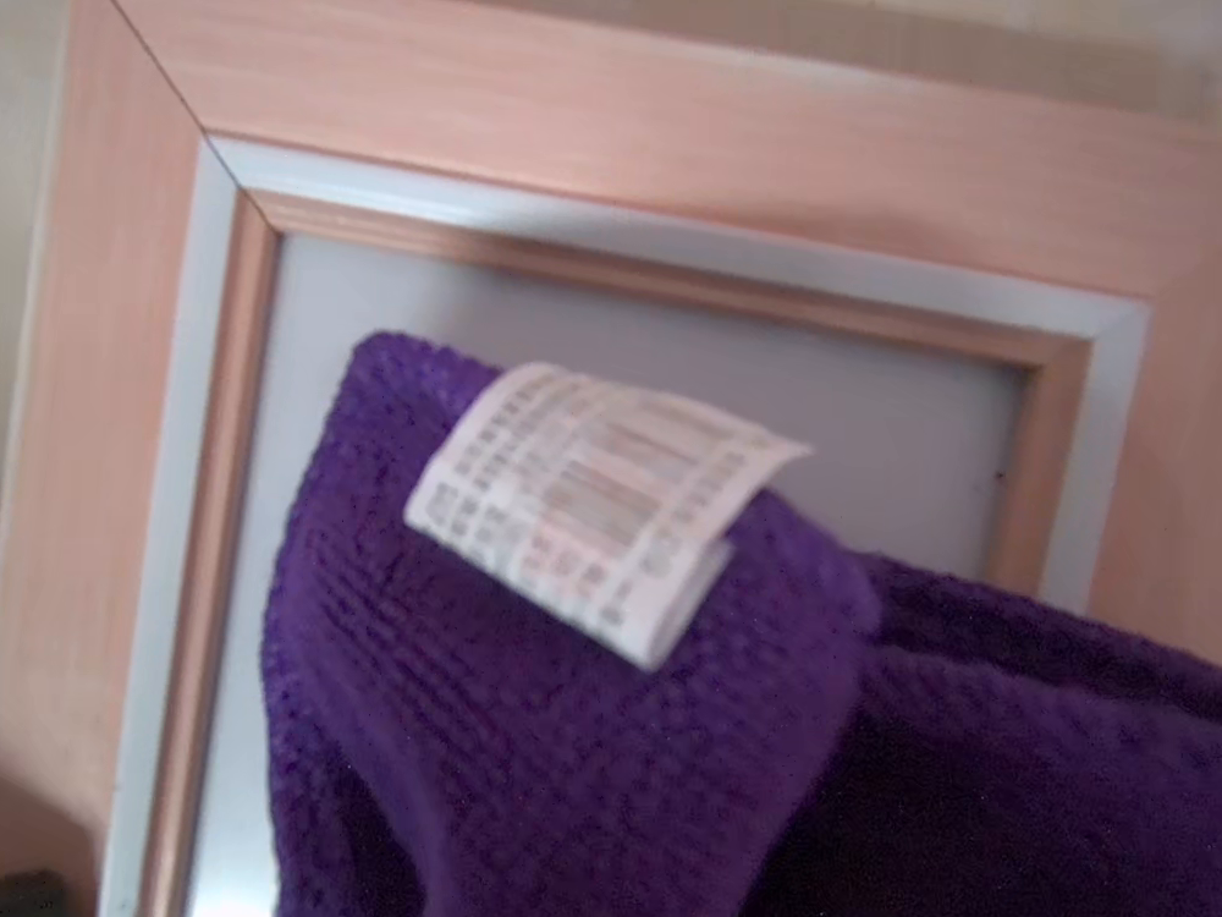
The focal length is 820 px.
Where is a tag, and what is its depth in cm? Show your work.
Pixel: (587, 484)
Edges: (473, 403), (726, 558)
Apparent size = sqrt((726 - 473)^2 + (558 - 403)^2) = 297 px
Real size ≈ 2.7 cm
Distance = focal length * real size / apparent size = 820 * 2.7 / 297 = 7.5 cm
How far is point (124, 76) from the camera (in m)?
0.10
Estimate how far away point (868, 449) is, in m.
0.11
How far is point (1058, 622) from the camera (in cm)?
8.2
